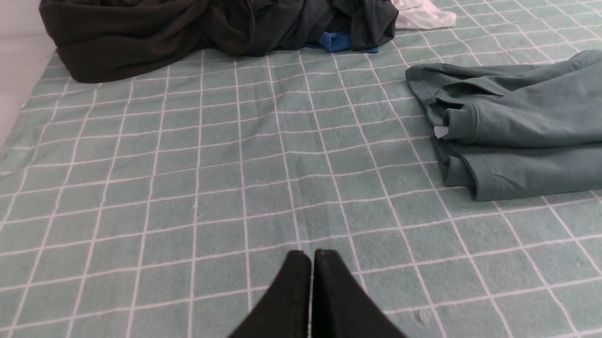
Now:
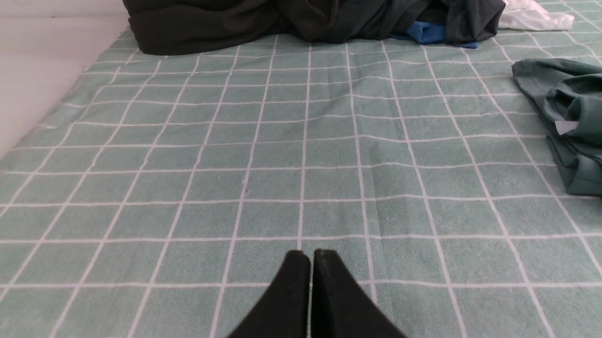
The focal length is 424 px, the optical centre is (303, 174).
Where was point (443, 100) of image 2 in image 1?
[352, 110]
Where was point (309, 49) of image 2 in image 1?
[234, 64]
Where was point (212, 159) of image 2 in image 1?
[163, 188]
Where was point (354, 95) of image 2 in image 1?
[278, 112]
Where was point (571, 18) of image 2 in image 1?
[454, 16]
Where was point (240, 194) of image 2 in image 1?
[193, 219]
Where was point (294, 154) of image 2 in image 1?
[234, 175]
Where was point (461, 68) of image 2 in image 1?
[365, 75]
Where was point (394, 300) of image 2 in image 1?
hidden
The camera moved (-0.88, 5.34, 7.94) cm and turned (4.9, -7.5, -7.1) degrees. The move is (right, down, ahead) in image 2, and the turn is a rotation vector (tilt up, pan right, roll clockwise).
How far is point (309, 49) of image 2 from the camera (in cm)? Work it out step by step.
Same point in image 1: (234, 64)
Lens distortion: small
With the camera's turn undone = (234, 64) rotated by (-4.9, 7.5, 7.1) degrees = (302, 99)
Shift in y = 99 − 49 = 50 px
Pixels from centre = 99 − 174 = -75 px
Depth = (focal length × move down − pixels from centre × move ahead) ÷ shift = (424 × 5.34 − (-75) × 7.94) ÷ 50 = (2264.16 − (-595.5)) ÷ 50 = 2859.66 ÷ 50 = 57.2 cm
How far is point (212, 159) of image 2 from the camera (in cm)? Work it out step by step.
Same point in image 1: (163, 188)
Lens distortion: small
With the camera's turn undone = (163, 188) rotated by (-4.9, 7.5, 7.1) degrees = (219, 210)
Shift in y = 210 − 159 = 51 px
Pixels from centre = 210 − 174 = 36 px
Depth = (focal length × move down − pixels from centre × move ahead) ÷ shift = (424 × 5.34 − 36 × 7.94) ÷ 51 = (2264.16 − 285.84) ÷ 51 = 1978.32 ÷ 51 = 38.8 cm
